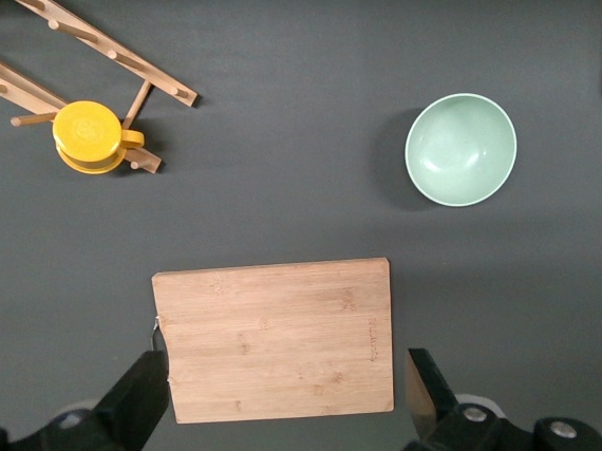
Prompt: Of the two objects the wooden cutting board at (283,340) and the pale green bowl at (462,142), which is shorter lengthwise in real life?
A. the wooden cutting board
B. the pale green bowl
Response: B. the pale green bowl

Prompt: Which horizontal direction does the yellow cup at (93,143) take toward the pale green bowl at (462,142) in this image, right or left?
A. left
B. right
Response: B. right

Prompt: To land on the wooden cutting board at (283,340), should the pale green bowl at (462,142) move up or down on screen?
A. down
B. up
Response: A. down

Prompt: Seen in the photo, is the wooden cutting board at (283,340) positioned left or right of the pale green bowl at (462,142)?
A. right
B. left
Response: B. left

Prompt: In the image, to move the yellow cup at (93,143) to the wooden cutting board at (283,340), is the direction down or up?
A. up
B. down
Response: B. down

